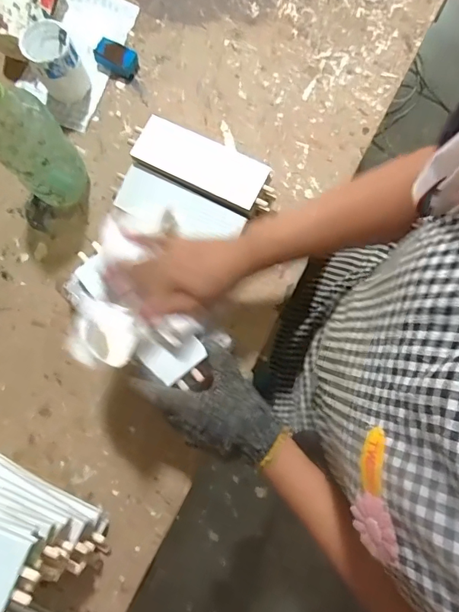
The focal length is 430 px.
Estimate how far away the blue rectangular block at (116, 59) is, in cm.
62.1
